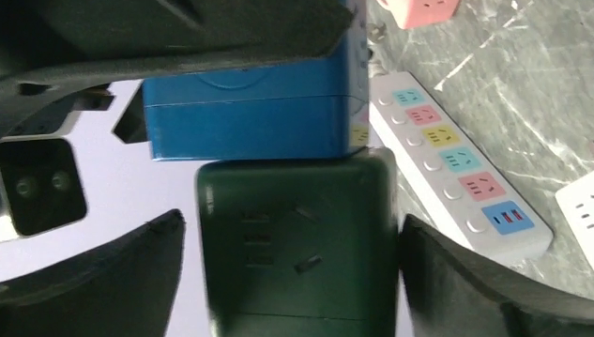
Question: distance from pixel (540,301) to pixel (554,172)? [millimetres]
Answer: Close to 305 millimetres.

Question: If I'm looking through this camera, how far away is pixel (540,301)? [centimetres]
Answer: About 7.1 centimetres from the camera.

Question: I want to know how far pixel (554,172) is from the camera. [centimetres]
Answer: The camera is 32.5 centimetres from pixel (554,172).

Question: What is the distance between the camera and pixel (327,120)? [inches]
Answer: I'd estimate 4.1 inches.

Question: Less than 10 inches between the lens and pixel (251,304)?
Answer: yes

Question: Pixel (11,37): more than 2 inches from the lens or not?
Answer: yes

